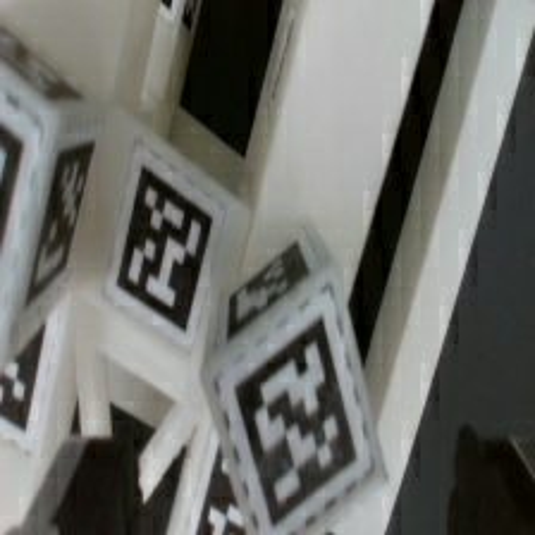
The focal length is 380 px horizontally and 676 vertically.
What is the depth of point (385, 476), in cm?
7.5
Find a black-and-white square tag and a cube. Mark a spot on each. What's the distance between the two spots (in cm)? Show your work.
Black-and-white square tag: pixel (70, 180), depth ≈ 7.7 cm
Cube: pixel (283, 380), depth ≈ 7.1 cm
Difference in the image plane ≈ 4.8 cm
Depth difference = 7.7 - 7.1 = 0.6 cm
Total distance = √(difference in the image plane² + depth difference²) = √(4.8² + 0.6²) = 4.8 cm
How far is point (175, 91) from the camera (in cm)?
16.4
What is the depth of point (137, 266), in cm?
9.4
